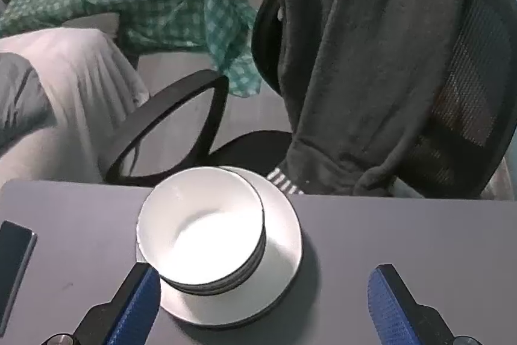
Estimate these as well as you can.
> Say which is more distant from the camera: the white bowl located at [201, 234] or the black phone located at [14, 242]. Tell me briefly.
The black phone, I'd say.
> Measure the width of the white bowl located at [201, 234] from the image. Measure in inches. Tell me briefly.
Maybe 4 inches.
